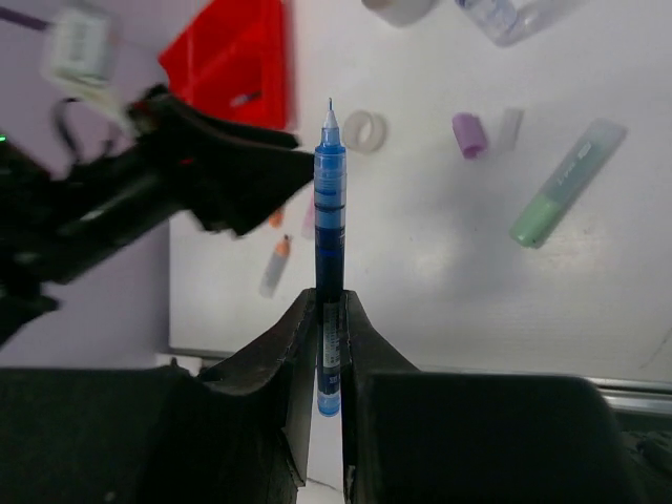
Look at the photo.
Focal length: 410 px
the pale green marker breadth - 2.6 centimetres
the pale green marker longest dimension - 12.1 centimetres
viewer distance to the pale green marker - 33.1 centimetres
